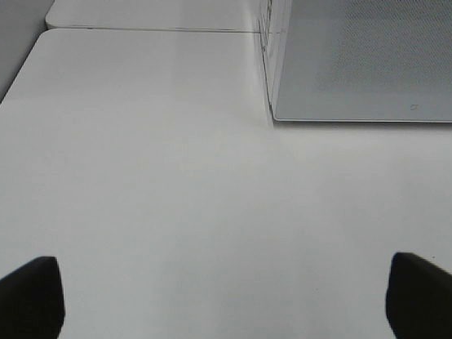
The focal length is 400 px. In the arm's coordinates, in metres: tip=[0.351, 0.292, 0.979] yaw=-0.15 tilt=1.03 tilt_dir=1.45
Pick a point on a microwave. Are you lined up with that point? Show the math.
Microwave: at (346, 60)
Where the gripper would land if it went straight down: below the picture
Error right in the picture ~ 0.134 m
Error up in the picture ~ 0.341 m
Picture right, in the arm's axes = (cos(yaw), sin(yaw)) = (cos(-0.15), sin(-0.15)) = (0.989, -0.149)
Picture up, in the arm's axes = (-sin(yaw), cos(yaw)) = (0.149, 0.989)
Move = error right * picture right + error up * picture up = 0.134 * (0.989, -0.149) + 0.341 * (0.149, 0.989) = (0.183, 0.317) m
New position = tip + move = (0.351, 0.292) + (0.183, 0.317) = (0.534, 0.609) m
Distance to move = sqrt(0.183**2 + 0.317**2) = 0.366 m
Lined up (within 0.02 m)? 0.366 >= 0.02, so no
